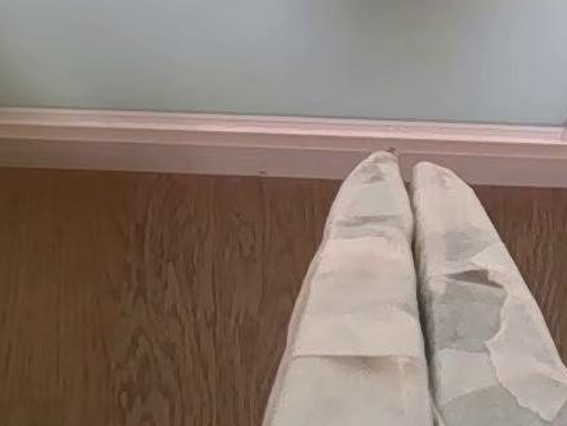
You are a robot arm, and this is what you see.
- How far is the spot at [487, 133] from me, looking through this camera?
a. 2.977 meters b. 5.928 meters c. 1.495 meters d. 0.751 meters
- d. 0.751 meters
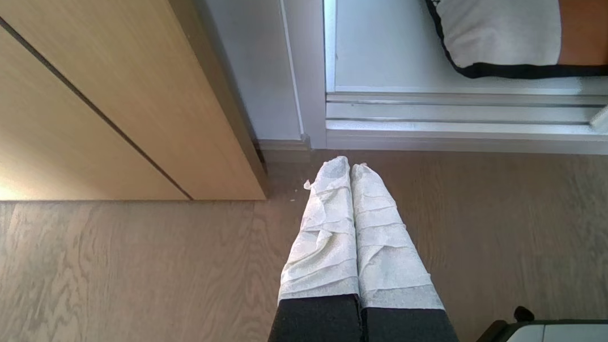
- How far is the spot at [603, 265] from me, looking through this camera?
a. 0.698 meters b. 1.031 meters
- a. 0.698 meters
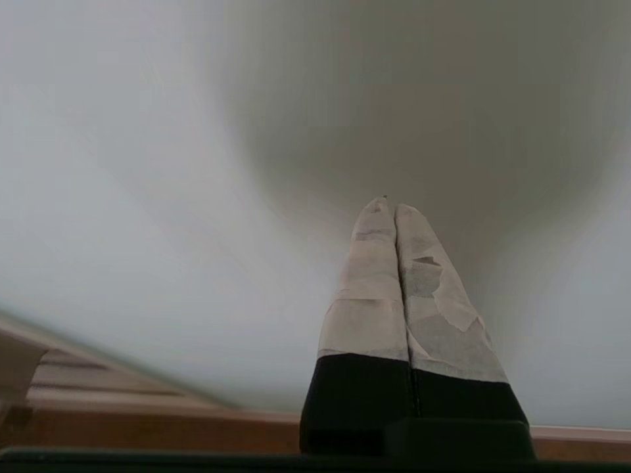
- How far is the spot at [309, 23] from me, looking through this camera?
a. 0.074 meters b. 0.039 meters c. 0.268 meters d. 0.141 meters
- d. 0.141 meters
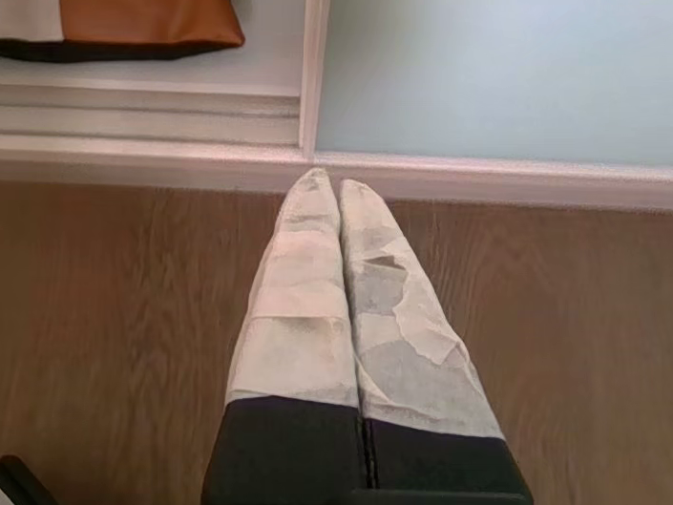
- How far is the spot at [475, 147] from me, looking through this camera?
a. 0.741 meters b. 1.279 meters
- a. 0.741 meters
